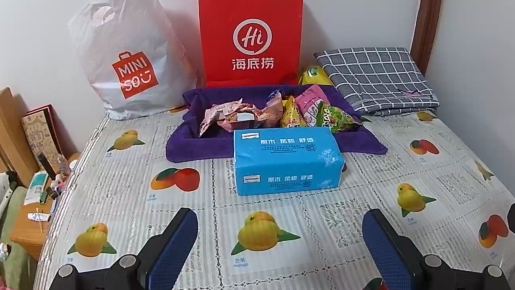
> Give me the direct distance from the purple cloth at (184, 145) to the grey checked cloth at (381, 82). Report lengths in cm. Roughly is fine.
Straight line: 53 cm.
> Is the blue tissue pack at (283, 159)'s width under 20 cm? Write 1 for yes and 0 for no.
1
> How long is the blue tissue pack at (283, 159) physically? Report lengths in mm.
That's around 152 mm.
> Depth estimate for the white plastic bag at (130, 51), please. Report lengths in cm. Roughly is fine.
It's roughly 40 cm from the lens.
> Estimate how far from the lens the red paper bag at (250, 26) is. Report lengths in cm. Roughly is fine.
About 47 cm.
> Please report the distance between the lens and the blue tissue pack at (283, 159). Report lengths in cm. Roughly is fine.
The depth is 33 cm.
